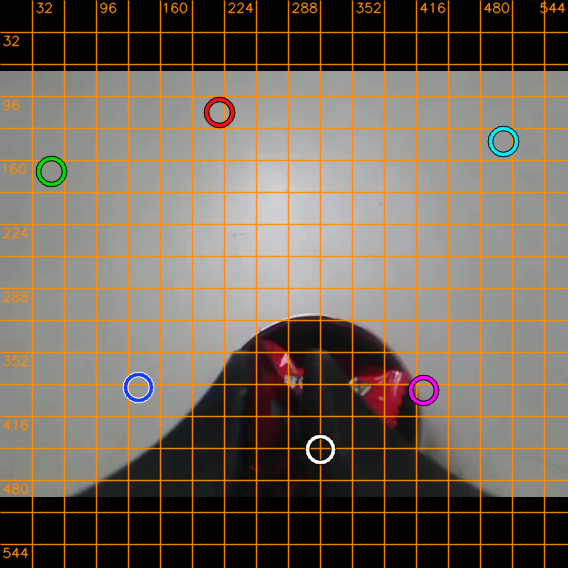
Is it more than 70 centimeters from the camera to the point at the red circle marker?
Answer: no
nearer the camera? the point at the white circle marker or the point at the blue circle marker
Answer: the point at the white circle marker
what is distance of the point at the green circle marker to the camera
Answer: 33 centimeters
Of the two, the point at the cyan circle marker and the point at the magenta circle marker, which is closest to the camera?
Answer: the point at the magenta circle marker
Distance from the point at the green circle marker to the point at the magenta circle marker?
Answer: 30 centimeters
